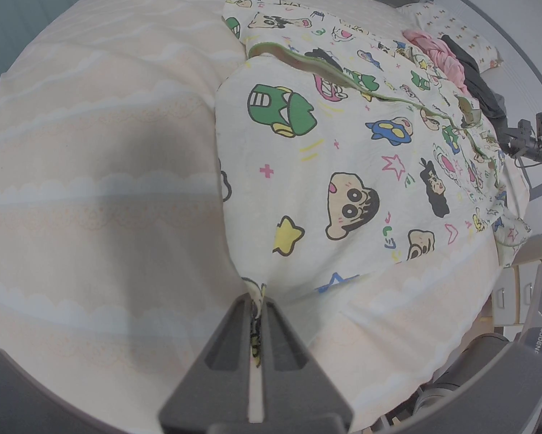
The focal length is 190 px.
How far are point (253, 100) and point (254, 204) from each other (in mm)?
74

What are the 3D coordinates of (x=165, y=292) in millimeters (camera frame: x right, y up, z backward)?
(-54, -40, -85)

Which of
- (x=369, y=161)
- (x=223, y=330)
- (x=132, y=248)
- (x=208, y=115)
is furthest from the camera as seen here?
(x=369, y=161)

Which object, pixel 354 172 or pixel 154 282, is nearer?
pixel 154 282

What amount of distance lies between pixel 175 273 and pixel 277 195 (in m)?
0.069

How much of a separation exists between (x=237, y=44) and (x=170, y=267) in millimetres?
223

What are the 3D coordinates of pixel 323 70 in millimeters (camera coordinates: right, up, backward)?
(54, 142, -148)

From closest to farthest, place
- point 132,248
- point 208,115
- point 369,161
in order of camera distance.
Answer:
1. point 132,248
2. point 208,115
3. point 369,161

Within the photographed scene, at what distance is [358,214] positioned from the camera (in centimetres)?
12.0

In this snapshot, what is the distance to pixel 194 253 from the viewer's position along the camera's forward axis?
9.4 cm

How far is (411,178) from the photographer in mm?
147

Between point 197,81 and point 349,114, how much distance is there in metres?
0.136

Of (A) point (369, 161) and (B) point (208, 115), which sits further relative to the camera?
(A) point (369, 161)

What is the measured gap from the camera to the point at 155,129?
0.105 meters

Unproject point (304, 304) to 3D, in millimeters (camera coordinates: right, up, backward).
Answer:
(18, -48, -98)

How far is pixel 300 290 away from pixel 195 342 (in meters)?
0.062

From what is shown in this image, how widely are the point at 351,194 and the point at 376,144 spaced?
64 mm

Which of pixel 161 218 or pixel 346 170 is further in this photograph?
pixel 346 170

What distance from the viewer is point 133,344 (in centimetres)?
7.3

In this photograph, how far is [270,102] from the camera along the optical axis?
114 mm

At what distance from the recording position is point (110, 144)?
0.094 meters

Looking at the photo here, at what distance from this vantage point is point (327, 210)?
0.115m

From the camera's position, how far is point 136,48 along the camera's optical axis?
0.120 m
